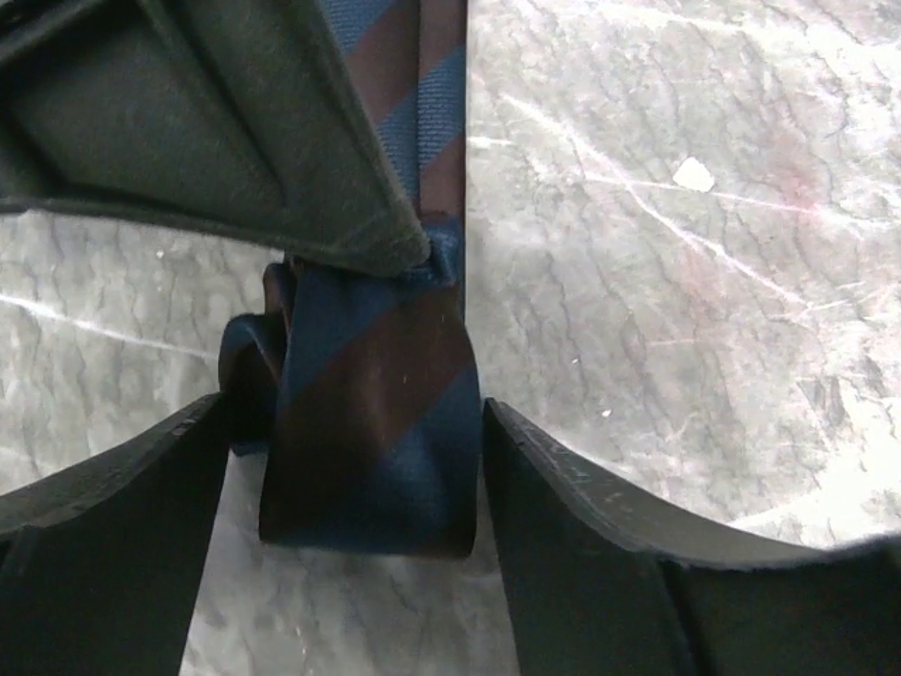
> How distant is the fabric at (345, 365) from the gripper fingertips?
2.9 cm
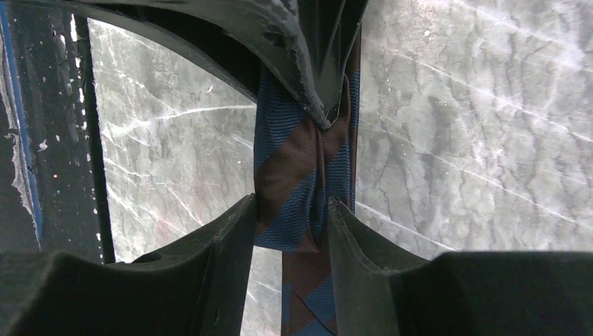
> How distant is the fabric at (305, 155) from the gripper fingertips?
2.7 cm
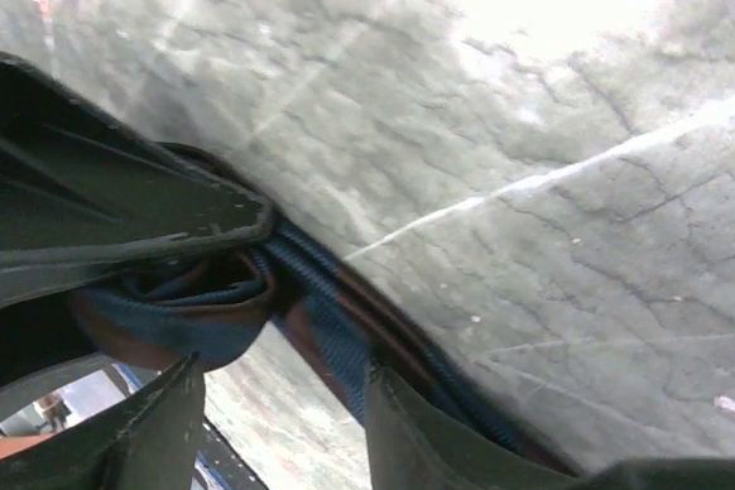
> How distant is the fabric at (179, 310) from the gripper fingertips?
3.2 cm
